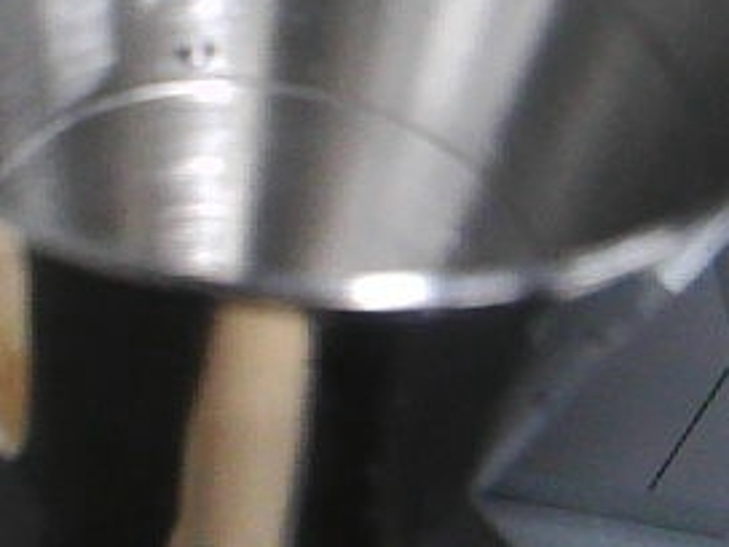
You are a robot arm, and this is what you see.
What is the distance between the camera and the spot at pixel x=497, y=229 in centimetres? No need to be exact. Use a full sentence.
=> Relative to the camera, the spot at pixel x=497, y=229 sits at a depth of 11 centimetres.
What's the z-distance of the steel jigger at x=296, y=12 from the camera in centimetres? No need to be exact. Use a full sentence.
=> The photo places the steel jigger at x=296, y=12 at a depth of 11 centimetres.
Depth estimate for the spot at pixel x=223, y=366, please. (in centimetres) No need to be exact. Use a full sentence.
=> From where the picture was taken, the spot at pixel x=223, y=366 is about 5 centimetres away.
